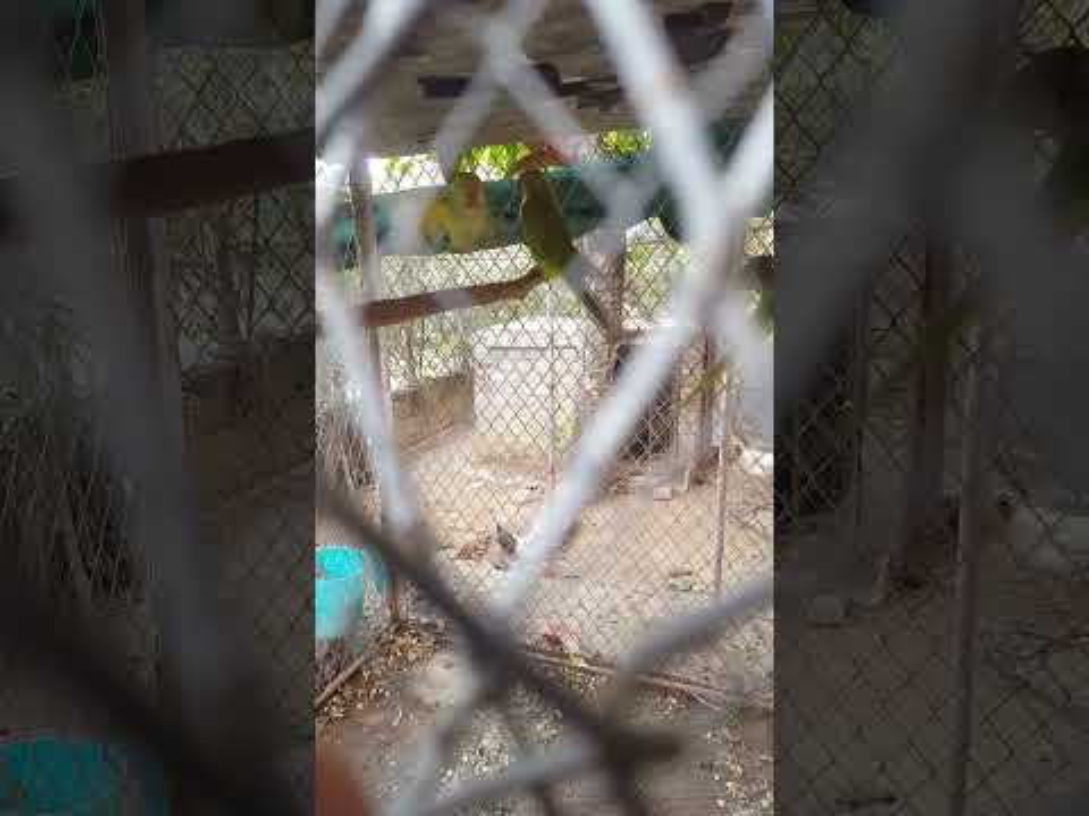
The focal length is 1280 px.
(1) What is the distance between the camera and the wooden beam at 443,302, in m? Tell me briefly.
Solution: From where the picture was taken, the wooden beam at 443,302 is about 2.698 m away.
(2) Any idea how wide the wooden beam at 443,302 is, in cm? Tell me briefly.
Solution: The estimated width of the wooden beam at 443,302 is 4.2 cm.
